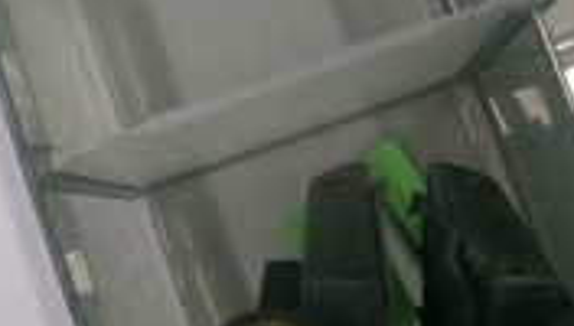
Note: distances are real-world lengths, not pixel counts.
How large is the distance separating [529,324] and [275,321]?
0.026m

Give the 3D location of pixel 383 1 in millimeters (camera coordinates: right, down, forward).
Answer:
(18, -29, 129)

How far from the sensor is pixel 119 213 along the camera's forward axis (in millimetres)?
128

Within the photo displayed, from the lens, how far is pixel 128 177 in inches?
4.38

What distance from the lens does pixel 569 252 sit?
0.293ft

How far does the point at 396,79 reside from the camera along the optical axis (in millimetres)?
108

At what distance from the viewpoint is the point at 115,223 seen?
12.8 cm

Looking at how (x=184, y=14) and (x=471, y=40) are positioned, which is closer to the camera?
(x=471, y=40)

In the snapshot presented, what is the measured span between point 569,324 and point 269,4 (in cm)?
8.4

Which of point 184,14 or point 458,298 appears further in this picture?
point 184,14

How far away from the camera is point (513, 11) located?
8.7 cm

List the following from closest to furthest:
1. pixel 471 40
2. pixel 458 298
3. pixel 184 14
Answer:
pixel 458 298 < pixel 471 40 < pixel 184 14

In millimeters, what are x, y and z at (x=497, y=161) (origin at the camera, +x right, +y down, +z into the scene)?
(38, 0, 125)

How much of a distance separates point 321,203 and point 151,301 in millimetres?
50

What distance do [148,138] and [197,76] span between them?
41 millimetres

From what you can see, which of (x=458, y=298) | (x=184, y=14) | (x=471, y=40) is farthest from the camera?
(x=184, y=14)

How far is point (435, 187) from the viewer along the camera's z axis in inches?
3.64

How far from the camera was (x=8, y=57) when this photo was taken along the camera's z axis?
0.301 feet

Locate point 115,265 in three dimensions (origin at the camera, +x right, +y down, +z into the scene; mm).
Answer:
(-30, 18, 127)

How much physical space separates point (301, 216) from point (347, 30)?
0.035 meters

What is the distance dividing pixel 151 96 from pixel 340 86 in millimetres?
44

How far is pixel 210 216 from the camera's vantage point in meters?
0.127
